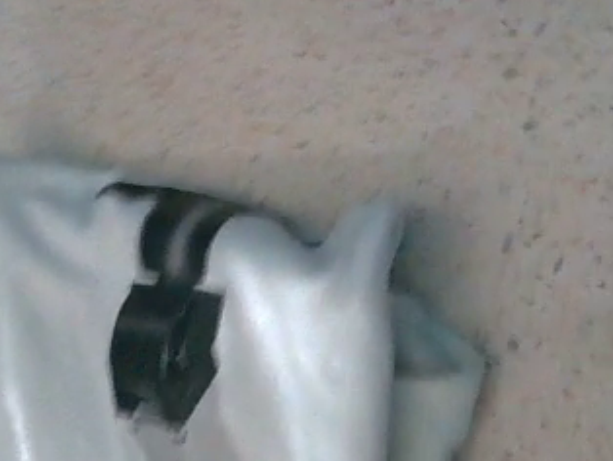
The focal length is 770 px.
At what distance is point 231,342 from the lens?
0.253 metres

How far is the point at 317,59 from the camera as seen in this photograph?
11.19 inches

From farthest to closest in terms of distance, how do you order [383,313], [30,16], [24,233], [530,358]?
[30,16] > [24,233] > [530,358] > [383,313]

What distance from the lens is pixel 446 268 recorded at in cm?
26.1

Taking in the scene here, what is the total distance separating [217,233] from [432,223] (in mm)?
71

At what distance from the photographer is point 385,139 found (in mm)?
272

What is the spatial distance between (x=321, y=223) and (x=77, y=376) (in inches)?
4.39

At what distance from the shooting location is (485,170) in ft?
0.839

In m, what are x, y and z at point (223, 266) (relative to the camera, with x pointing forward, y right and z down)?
(0.254, -0.028, 0.012)

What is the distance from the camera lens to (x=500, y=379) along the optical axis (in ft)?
0.828

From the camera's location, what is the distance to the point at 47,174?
1.066ft

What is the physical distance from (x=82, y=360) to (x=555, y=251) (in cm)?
17.3

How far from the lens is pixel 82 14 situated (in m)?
0.339

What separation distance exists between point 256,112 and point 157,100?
0.049 meters

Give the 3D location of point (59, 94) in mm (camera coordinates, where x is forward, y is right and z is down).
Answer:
(347, -113, -63)

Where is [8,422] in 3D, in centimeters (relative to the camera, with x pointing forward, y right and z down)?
(29.8, -12.3, 7.9)

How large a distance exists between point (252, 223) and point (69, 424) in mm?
111

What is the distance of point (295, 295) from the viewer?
239 millimetres

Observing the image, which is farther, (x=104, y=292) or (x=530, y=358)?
(x=104, y=292)

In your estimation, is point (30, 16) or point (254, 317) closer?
point (254, 317)

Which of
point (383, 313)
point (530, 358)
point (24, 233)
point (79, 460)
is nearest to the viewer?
point (383, 313)

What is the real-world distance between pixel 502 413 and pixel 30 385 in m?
0.180

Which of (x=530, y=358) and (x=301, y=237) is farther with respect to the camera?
(x=301, y=237)
